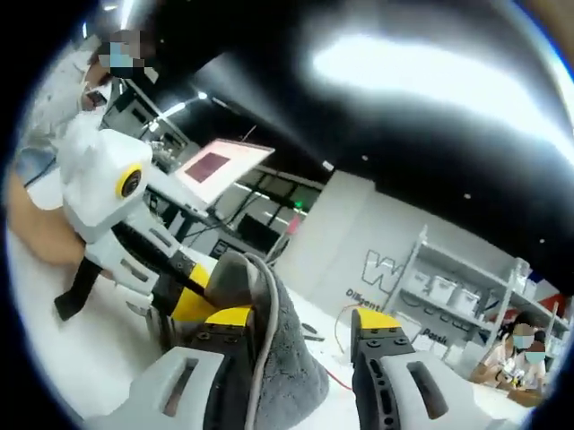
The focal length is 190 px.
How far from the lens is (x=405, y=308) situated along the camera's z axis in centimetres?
205.4

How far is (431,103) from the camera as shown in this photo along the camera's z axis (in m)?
1.224

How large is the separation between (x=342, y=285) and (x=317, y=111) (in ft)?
8.046

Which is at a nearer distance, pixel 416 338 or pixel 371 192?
pixel 416 338

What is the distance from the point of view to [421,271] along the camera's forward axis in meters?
2.102

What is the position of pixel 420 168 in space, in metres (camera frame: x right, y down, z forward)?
(1.630, -0.725, 2.086)

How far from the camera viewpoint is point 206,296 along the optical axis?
141mm

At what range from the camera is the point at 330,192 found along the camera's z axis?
2.964 m

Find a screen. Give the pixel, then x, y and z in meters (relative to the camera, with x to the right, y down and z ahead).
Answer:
(215, 167), at (-0.238, -0.162, 0.495)

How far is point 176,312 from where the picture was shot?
0.108 metres

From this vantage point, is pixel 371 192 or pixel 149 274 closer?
pixel 149 274

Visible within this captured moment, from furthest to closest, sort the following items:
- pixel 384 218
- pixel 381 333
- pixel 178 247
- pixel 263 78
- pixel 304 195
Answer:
pixel 304 195 > pixel 384 218 > pixel 263 78 > pixel 178 247 > pixel 381 333

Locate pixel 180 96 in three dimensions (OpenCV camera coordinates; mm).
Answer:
(-2848, -3076, 3152)

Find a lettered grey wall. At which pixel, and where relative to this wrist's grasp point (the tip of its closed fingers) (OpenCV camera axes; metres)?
[381,269], offset (1.157, 0.595, 2.302)

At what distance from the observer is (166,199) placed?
12.07 inches

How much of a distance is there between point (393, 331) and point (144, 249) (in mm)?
188

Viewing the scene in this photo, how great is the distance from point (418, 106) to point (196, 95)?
4.157m

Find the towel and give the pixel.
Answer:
(282, 358)

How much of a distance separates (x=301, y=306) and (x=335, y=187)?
245.8 centimetres

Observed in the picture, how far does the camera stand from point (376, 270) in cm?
245.6
